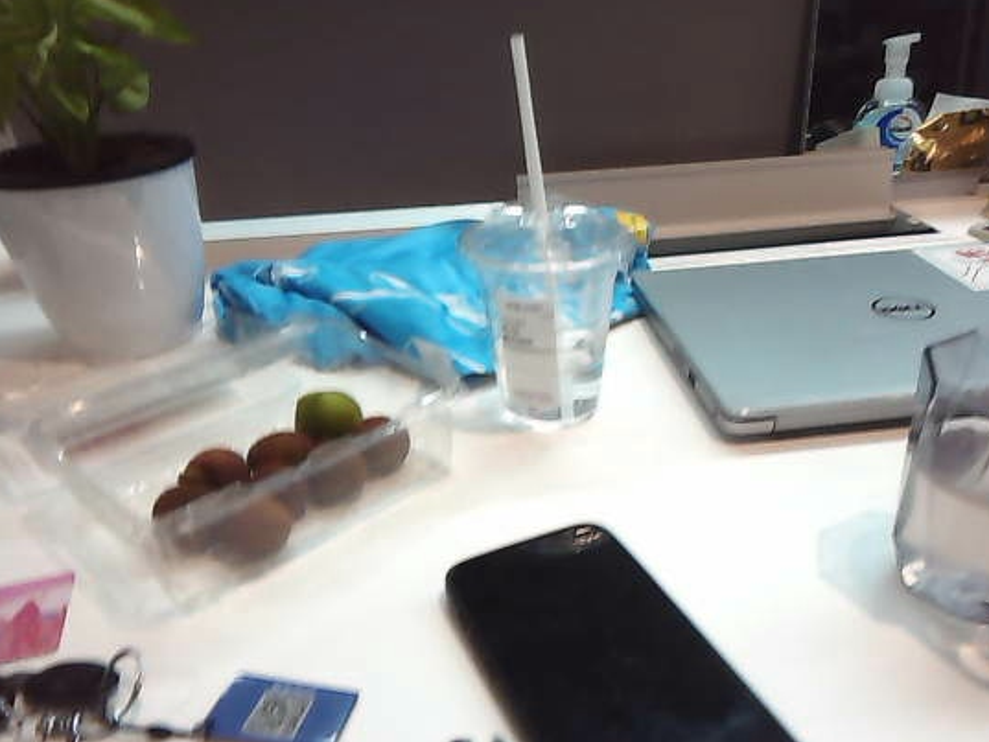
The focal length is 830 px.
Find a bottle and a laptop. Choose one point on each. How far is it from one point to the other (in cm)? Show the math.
Bottle: at (894, 109), depth ≈ 93.6 cm
Laptop: at (794, 345), depth ≈ 52.3 cm
Offset across the image ≈ 38.2 cm
Depth offset = 93.6 − 52.3 = 41.3 cm
Distance = √(offset across the image² + depth offset²) = √(38.2² + 41.3²) = 56.3 cm
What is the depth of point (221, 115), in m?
0.729
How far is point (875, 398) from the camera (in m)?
0.465
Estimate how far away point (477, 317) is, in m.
0.564
